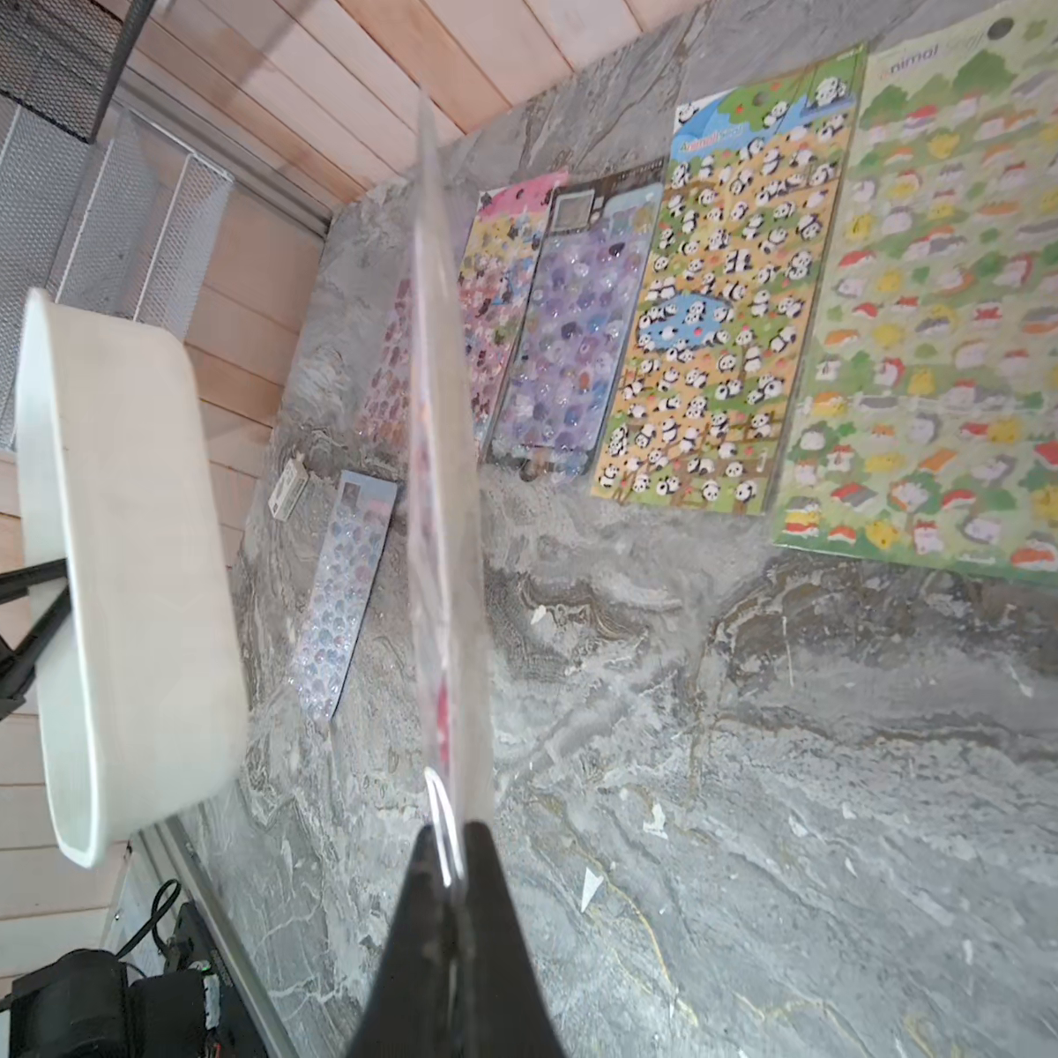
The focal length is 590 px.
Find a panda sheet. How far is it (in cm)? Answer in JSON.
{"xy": [689, 446], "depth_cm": 30.9}
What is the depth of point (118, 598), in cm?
22.8
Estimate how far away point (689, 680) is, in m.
0.281
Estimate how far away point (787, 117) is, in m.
0.308
